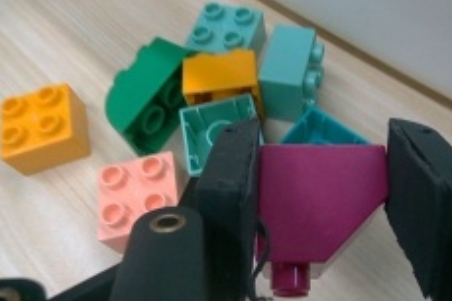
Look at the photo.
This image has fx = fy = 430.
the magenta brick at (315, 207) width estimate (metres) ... 0.023
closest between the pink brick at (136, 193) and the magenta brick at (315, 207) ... magenta brick
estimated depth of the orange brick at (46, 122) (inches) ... 7.4
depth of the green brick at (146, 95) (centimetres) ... 17.8
